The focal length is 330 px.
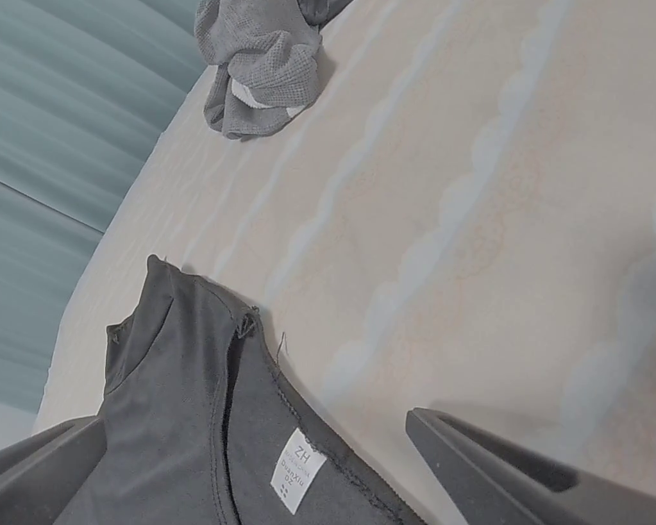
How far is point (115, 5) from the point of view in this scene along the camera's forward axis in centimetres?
91.2

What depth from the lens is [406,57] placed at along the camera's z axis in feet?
0.66

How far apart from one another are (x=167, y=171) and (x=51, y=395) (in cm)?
67.0

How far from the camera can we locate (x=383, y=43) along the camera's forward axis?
228 millimetres

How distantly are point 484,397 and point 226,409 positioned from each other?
0.433ft

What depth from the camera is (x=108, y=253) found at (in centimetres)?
76.8

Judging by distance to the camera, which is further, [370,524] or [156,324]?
[156,324]

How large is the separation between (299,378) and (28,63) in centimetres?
158.1

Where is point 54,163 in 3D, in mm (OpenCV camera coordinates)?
(-1165, -437, 1083)

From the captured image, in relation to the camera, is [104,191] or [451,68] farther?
[104,191]

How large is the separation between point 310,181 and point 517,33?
0.15 metres

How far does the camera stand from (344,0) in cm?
30.2

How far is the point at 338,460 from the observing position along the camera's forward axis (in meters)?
0.12

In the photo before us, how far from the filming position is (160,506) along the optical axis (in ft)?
0.56

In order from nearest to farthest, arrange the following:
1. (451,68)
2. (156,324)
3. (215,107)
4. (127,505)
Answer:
(451,68) → (127,505) → (156,324) → (215,107)

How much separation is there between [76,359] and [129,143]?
1054mm

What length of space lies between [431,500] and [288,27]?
0.37 m

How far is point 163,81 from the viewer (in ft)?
3.81

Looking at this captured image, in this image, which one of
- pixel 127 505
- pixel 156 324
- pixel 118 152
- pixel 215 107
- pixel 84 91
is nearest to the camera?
pixel 127 505

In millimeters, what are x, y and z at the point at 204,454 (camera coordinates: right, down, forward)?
(-65, 111, 165)

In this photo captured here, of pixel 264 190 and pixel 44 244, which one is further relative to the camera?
pixel 44 244

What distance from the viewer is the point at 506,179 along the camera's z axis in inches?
4.97

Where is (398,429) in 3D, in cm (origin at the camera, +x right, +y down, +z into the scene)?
(2.7, 6.0, 11.5)
